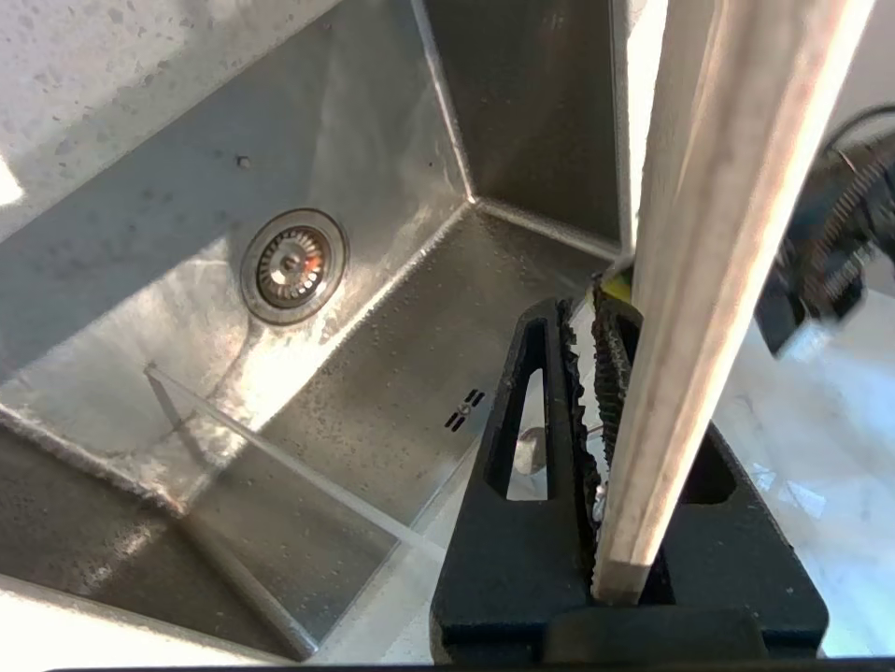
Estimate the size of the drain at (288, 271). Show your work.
Real span ≈ 11.6 cm
Edges: (255, 315), (330, 217)
Span in pixels = √((330 - 255)² + (315 - 217)²) = 123 px
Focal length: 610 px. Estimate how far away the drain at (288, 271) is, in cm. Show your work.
Distance from the camera = focal length × real span / span in pixels = 610 × 11.6 / 123 = 57.5 cm
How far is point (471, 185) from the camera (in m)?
0.728
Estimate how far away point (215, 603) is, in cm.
44.5
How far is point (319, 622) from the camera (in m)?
0.503
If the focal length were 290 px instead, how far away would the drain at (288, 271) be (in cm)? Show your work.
Distance from the camera = focal length × real span / span in pixels = 290 × 11.6 / 123 = 27.3 cm
